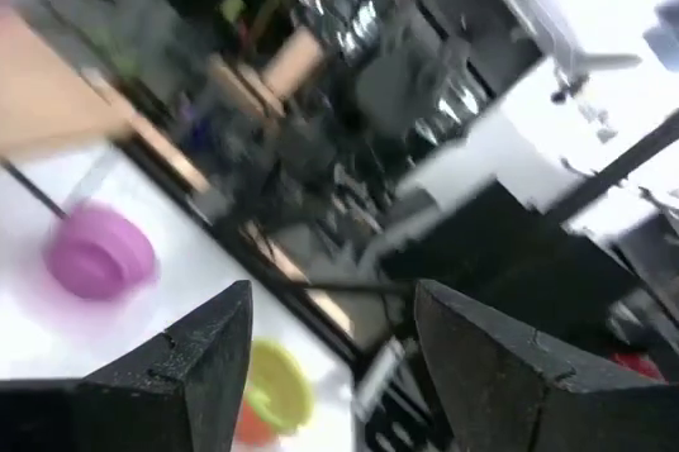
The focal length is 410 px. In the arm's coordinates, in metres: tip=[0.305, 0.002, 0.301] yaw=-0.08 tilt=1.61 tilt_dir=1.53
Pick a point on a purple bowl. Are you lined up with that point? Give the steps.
Purple bowl: at (100, 256)
Spot straight below the gripper: below the image
Gap right in the image ≈ -0.081 m
Gap up in the image ≈ 0.335 m
Image right, in the arm's axes = (cos(yaw), sin(yaw)) = (cos(-0.08), sin(-0.08)) = (0.997, -0.080)
Image up, in the arm's axes = (-sin(yaw), cos(yaw)) = (0.080, 0.997)
Move = gap right × image right + gap up × image up = -0.081 × (0.997, -0.080) + 0.335 × (0.080, 0.997) = (-0.054, 0.340) m
Goal = tip + move = (0.305, 0.002) + (-0.054, 0.340) = (0.251, 0.342) m
Length of the move = √((-0.054)² + 0.340²) = 0.344 m
Lined up (within 0.02 m)? 0.344 ≥ 0.02, so no
